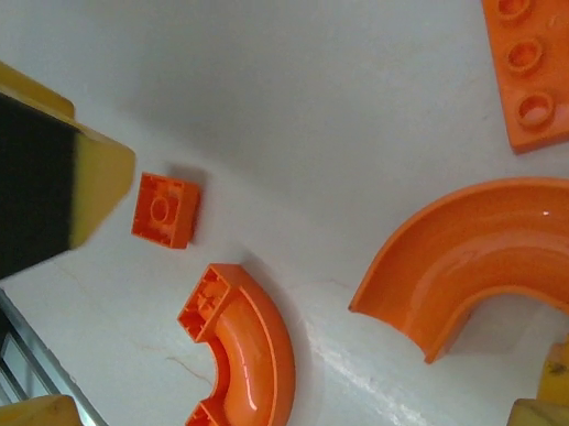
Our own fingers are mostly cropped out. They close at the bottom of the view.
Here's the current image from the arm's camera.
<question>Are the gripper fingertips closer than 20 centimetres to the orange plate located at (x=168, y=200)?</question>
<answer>Yes.</answer>
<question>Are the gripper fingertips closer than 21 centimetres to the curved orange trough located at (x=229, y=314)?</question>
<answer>Yes.</answer>
